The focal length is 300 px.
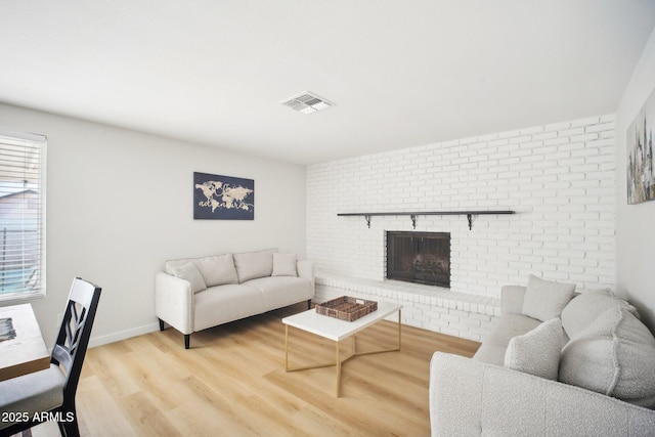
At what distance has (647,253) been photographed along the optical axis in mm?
1765

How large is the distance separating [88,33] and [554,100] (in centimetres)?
336

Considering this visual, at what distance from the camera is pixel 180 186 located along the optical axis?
12.4 feet

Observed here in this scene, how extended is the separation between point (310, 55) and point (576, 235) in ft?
10.2

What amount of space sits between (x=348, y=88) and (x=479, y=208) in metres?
2.28

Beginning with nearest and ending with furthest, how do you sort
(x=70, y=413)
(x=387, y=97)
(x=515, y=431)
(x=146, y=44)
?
(x=515, y=431)
(x=70, y=413)
(x=146, y=44)
(x=387, y=97)

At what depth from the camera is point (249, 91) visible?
7.72ft

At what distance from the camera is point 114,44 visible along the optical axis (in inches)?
67.7

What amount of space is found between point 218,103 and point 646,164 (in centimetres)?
298

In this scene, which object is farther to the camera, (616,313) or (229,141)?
(229,141)

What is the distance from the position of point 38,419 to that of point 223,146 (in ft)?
11.0

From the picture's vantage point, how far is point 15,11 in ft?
4.79

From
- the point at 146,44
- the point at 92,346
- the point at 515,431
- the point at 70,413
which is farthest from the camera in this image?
the point at 92,346

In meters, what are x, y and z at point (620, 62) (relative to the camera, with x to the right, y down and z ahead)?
(1.90, -1.01, 1.93)

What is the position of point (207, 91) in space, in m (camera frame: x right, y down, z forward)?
(-0.95, -1.00, 2.36)

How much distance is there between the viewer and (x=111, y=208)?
10.5 ft

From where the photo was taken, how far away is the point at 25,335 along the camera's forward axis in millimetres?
1430

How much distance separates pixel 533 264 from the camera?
3.22 m

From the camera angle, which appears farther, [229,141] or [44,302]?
[229,141]

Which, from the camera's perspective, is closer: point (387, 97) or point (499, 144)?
point (387, 97)

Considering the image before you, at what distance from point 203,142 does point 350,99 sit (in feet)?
7.46

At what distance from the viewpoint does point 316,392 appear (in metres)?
2.29

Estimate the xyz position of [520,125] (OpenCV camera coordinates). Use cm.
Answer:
(207, -100, 319)
